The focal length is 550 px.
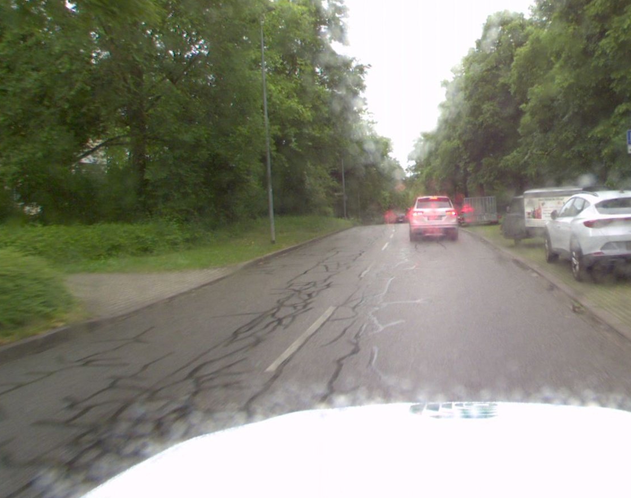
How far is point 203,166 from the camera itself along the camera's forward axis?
21019 millimetres

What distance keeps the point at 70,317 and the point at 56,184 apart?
9593 millimetres

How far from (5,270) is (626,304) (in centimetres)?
853

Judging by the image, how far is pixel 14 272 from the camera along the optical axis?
9.15 meters

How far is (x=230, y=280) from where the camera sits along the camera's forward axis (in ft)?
43.0

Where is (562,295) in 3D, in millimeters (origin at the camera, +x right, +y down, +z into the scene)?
(3717, 725, 7786)

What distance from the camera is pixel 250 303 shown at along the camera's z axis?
31.2 feet

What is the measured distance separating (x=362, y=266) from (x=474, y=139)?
29917 millimetres

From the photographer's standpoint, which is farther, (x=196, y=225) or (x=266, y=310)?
(x=196, y=225)

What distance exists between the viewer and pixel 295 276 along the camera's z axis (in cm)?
1216

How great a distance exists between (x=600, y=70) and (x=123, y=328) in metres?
14.5

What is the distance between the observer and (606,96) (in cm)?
1839

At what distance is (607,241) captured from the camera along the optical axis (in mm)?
7935

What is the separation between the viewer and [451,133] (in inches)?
1874

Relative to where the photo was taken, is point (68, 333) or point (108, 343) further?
point (68, 333)

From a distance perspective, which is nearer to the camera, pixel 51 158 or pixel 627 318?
pixel 627 318

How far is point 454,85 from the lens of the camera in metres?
46.6

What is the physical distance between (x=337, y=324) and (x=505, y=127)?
3535cm

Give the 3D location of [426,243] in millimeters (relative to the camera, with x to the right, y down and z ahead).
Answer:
(3870, -183, 18647)

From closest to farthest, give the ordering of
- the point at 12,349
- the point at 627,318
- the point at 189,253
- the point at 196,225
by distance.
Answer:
the point at 627,318
the point at 12,349
the point at 189,253
the point at 196,225

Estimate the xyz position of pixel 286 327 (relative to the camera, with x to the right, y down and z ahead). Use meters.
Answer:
(-0.28, 0.92, 7.08)

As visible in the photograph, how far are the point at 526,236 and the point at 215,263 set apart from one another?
28.5ft

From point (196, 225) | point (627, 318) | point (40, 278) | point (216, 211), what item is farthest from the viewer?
point (216, 211)
